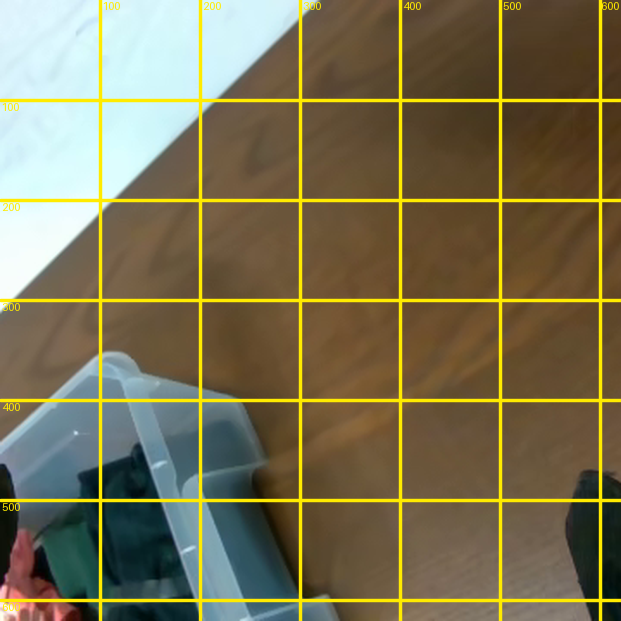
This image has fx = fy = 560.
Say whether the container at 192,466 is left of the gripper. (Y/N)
Y
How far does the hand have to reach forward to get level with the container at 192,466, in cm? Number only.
21.4
